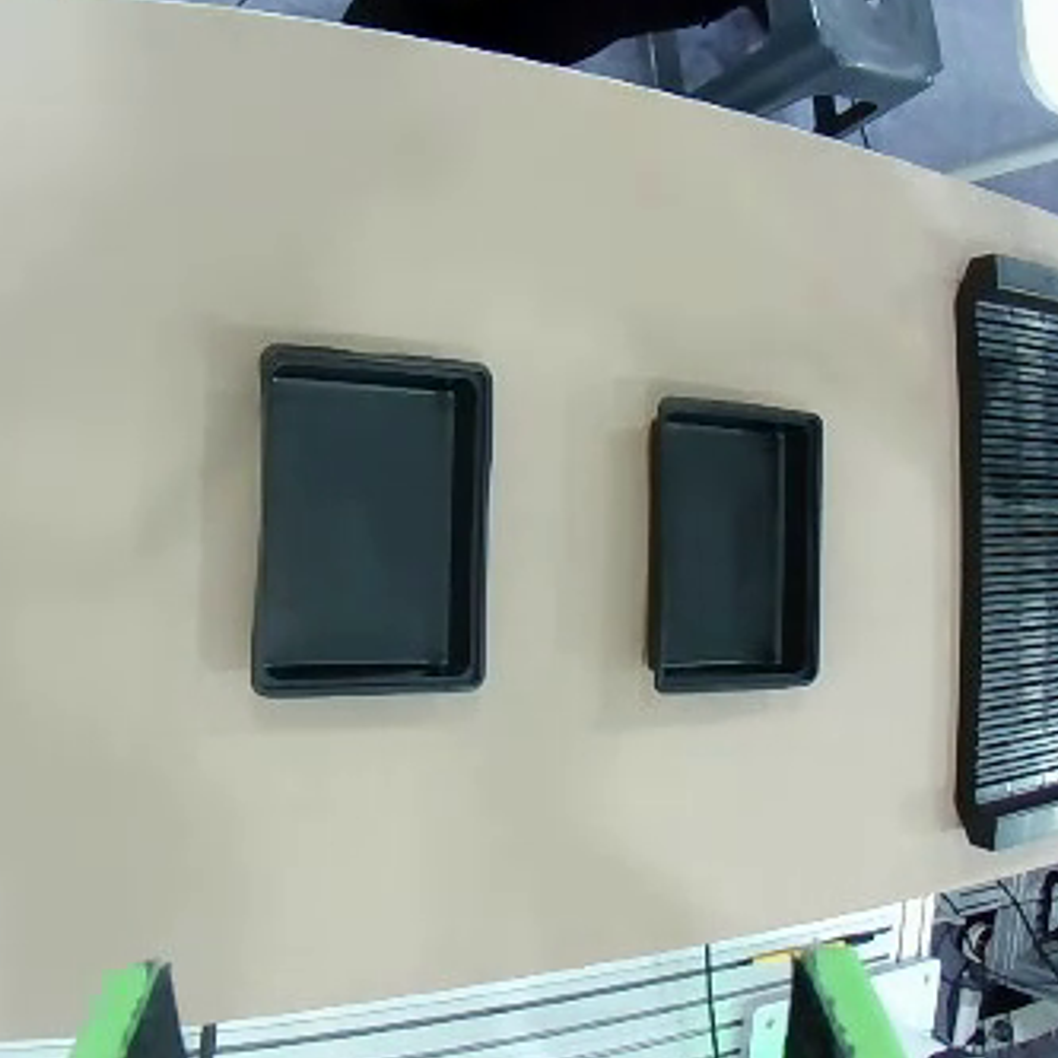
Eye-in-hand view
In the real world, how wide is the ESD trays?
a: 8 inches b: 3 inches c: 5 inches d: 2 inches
c
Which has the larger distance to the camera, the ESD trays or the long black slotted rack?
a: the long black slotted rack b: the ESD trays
a
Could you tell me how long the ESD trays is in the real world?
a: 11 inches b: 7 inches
b
